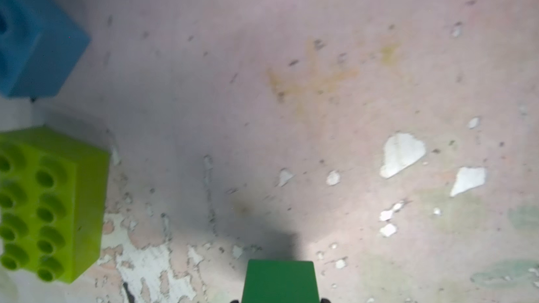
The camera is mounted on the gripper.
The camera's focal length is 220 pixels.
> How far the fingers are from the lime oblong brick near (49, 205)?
4.0 in.
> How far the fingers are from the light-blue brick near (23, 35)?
5.0 in.
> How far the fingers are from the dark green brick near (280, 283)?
0.4 in.
